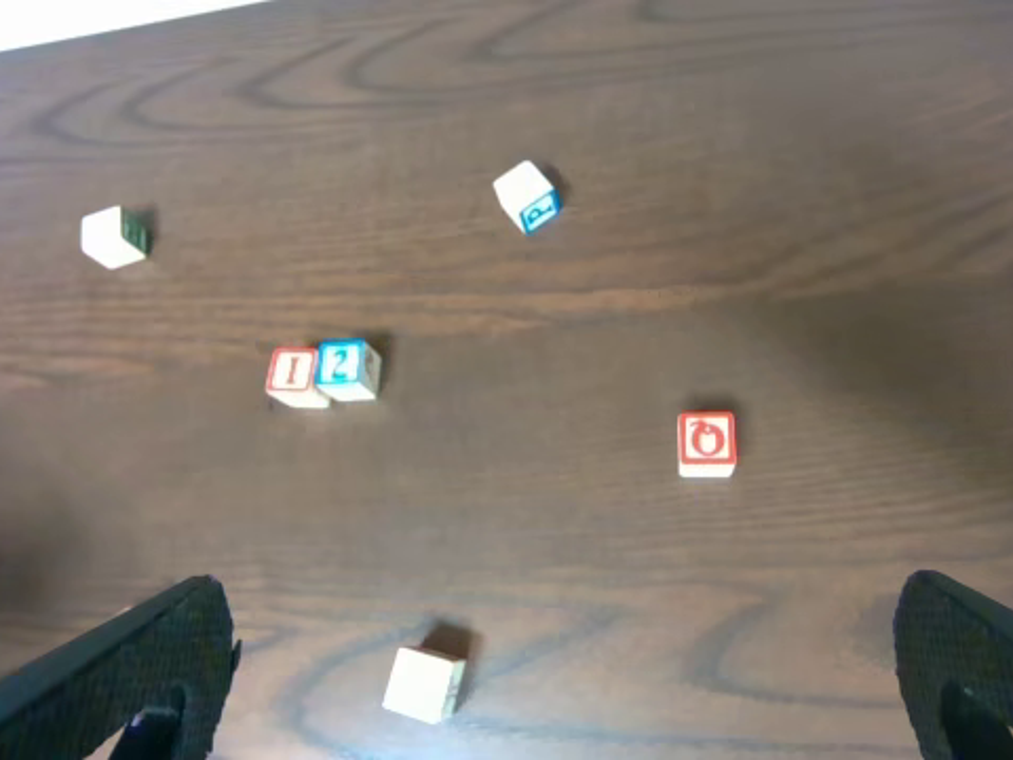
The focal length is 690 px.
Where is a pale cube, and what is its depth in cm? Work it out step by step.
Pixel: (425, 672)
Edge pixels: (415, 719), (433, 652)
Apparent size = √((433 - 415)² + (719 - 652)²) = 69 px
Actual size ≈ 3.4 cm
Distance = focal length × actual size / apparent size = 690 × 3.4 / 69 = 34.0 cm
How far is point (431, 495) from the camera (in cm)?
42.2
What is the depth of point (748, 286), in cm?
43.6
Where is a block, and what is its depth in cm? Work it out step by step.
Pixel: (528, 199)
Edge pixels: (509, 172), (546, 221)
Apparent size = √((546 - 509)² + (221 - 172)²) = 61 px
Actual size ≈ 4.0 cm
Distance = focal length × actual size / apparent size = 690 × 4.0 / 61 = 45.2 cm
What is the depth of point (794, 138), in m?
0.47
